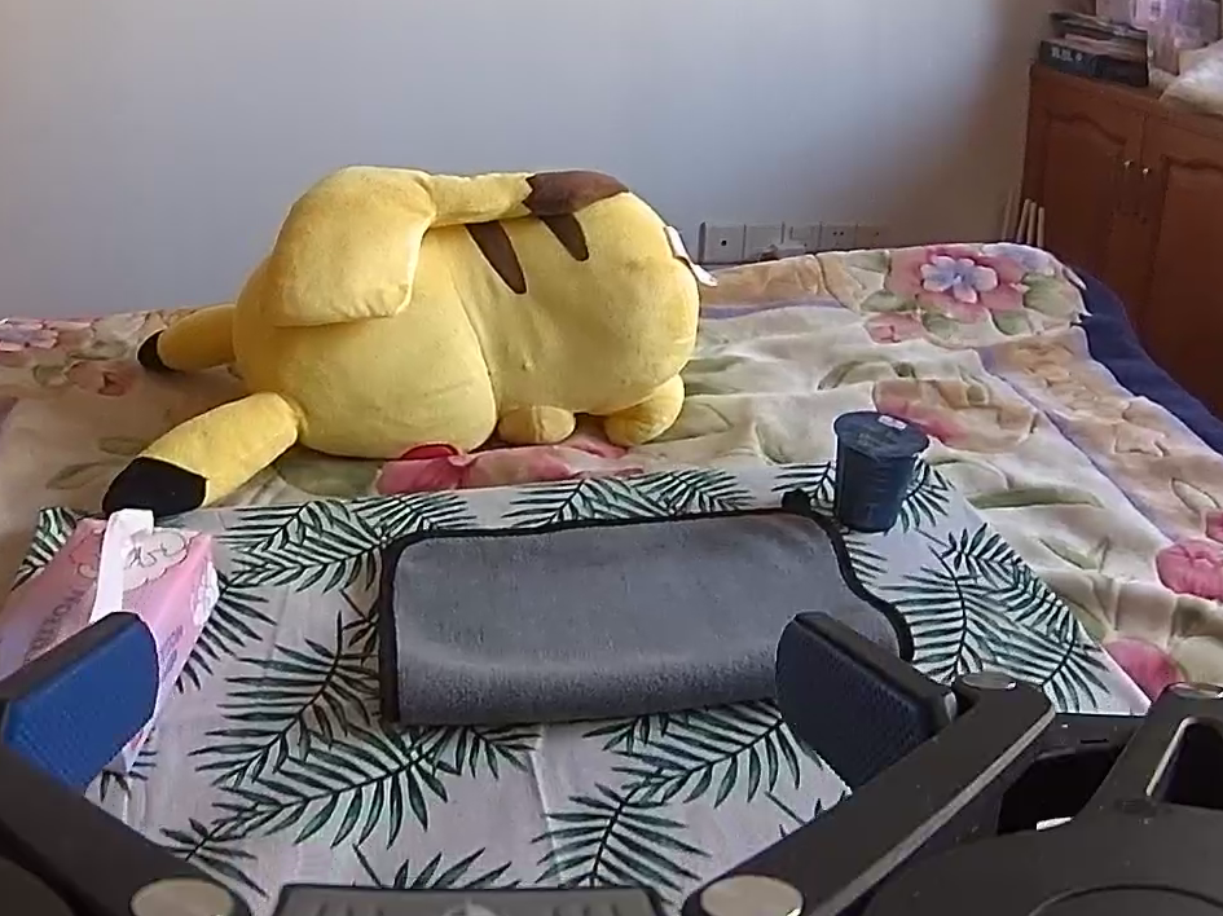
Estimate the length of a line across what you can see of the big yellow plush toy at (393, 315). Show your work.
True size ≈ 21.9 cm
Opposite edges: (371, 167), (413, 446)
Size in pixels = √((413 − 371)² + (446 − 167)²) = 282 px
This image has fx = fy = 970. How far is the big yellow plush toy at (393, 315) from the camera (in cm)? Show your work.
Depth = focal length × true size / size in pixels = 970 × 21.9 / 282 = 75.3 cm
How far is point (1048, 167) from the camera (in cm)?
167.6
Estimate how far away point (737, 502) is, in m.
0.655
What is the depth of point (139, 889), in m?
0.061
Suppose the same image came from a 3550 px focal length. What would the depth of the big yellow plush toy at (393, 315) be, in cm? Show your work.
Depth = focal length × true size / size in pixels = 3550 × 21.9 / 282 = 275.7 cm
